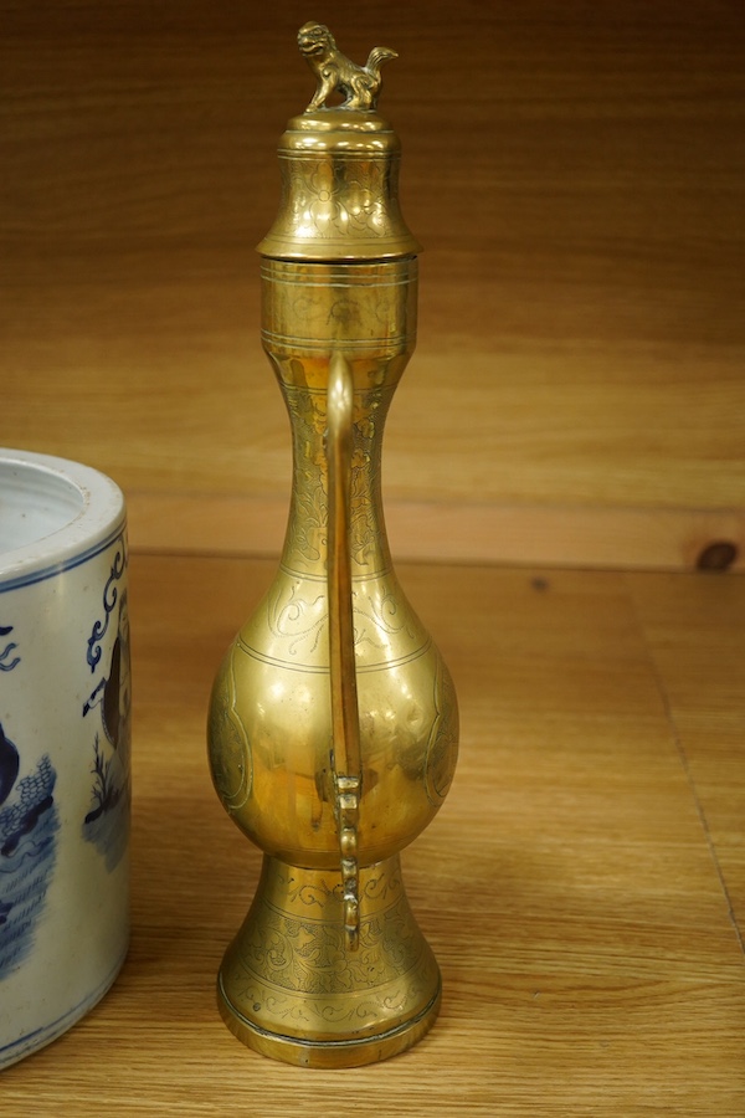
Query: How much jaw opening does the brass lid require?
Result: 52 mm
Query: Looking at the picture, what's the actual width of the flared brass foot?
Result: 82 mm
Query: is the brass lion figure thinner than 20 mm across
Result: nope
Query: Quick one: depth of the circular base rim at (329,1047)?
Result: 799 mm
